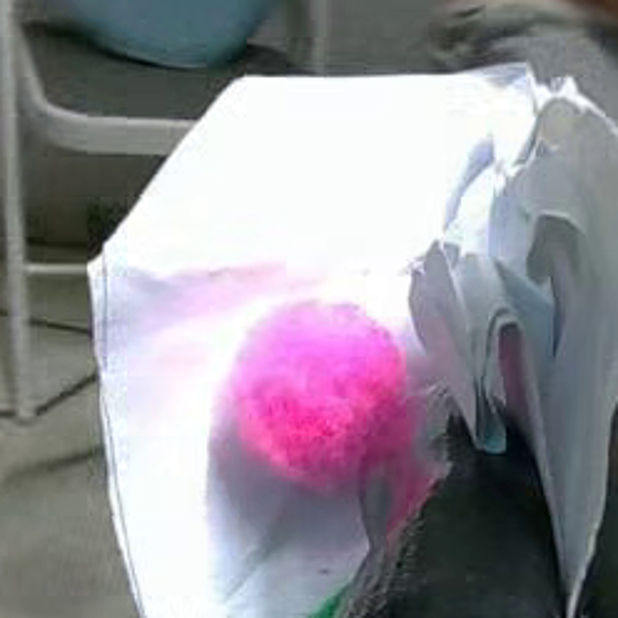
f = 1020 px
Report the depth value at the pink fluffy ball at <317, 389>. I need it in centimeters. That's 12 cm.
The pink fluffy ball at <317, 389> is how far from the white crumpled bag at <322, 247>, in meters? Roughly 0.02 m.
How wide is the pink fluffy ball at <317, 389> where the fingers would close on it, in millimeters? About 22 mm, judging by the image.
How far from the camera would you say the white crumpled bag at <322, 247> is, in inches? Around 5 in.
